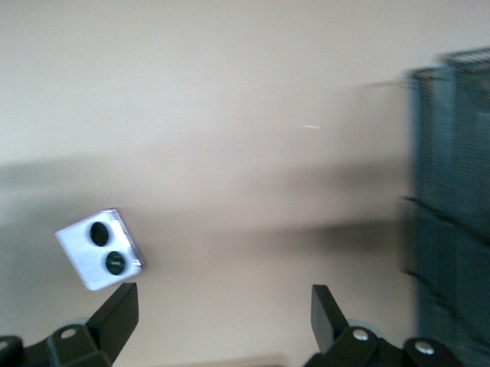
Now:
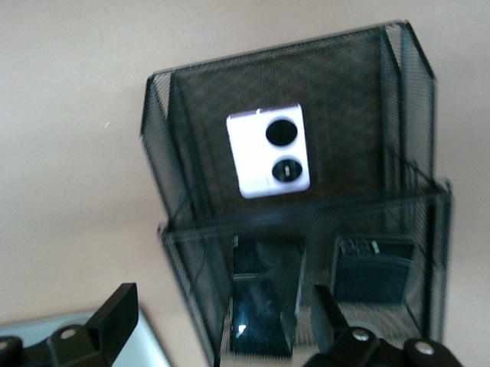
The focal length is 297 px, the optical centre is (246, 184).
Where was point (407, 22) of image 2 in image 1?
out of view
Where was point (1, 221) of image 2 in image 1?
[138, 237]
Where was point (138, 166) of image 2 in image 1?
[336, 178]
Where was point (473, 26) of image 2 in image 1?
out of view
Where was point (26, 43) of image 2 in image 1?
[242, 29]
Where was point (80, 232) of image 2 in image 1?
[234, 260]
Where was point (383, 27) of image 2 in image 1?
out of view
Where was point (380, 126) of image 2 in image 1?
out of view
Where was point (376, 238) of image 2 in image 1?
out of view
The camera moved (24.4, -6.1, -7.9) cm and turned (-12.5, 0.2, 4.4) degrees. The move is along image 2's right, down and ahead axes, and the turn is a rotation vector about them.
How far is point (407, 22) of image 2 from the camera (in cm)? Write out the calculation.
Same point in image 1: out of view, so can't triangulate
Depth ~ 25.6 cm
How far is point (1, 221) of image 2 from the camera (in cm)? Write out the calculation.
Same point in image 1: (138, 237)
Lens distortion: small
Without the rotation = (138, 237) rotated by (12.5, -0.2, -4.4) degrees = (141, 180)
Disparity in x = 141 - 1 = 140 px
Pixels from centre = 141 - 246 = -105 px
Depth = (focal length * move right - pixels from centre * move ahead) / disparity = (297 * 24.4 - (-105) * (-7.9)) / 140 = (7246.8 - 829.5) / 140 = 6417.3 / 140 = 45.8 cm
